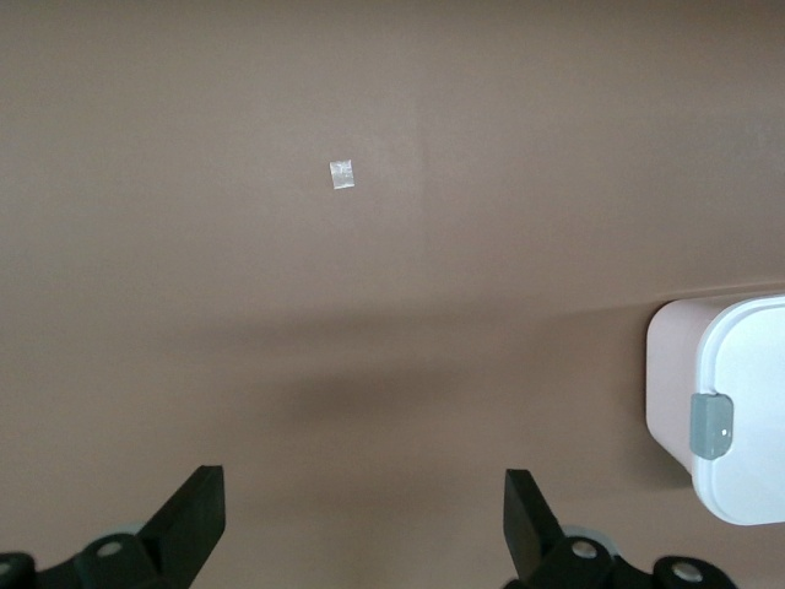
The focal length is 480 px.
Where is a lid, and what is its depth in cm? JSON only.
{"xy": [737, 432], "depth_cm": 46.2}
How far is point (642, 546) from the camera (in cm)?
65.1
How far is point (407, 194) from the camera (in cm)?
54.9
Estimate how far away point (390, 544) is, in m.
0.62
